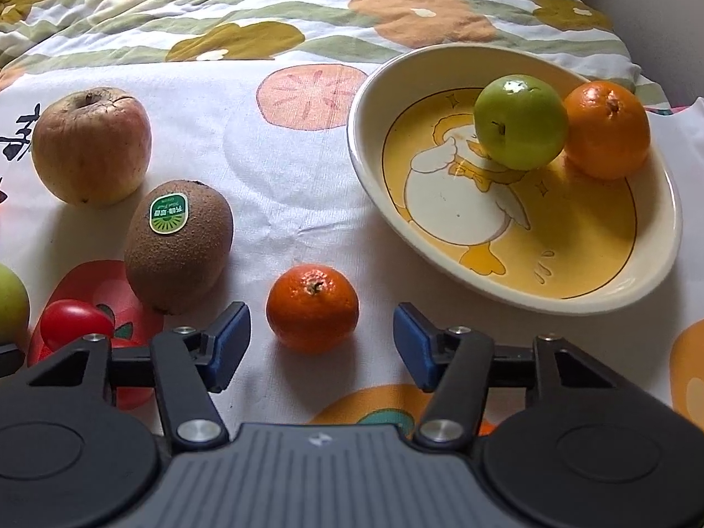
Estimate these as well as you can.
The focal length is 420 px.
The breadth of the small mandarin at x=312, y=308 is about 3.6 cm.
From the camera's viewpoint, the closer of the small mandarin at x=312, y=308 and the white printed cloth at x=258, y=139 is the small mandarin.
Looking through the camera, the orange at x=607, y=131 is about 18.4 cm away.
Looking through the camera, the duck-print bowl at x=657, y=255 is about 15.6 cm away.
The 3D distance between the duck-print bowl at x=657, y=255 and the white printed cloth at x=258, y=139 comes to 23.9 cm.
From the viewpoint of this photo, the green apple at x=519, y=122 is 19.1 cm away.
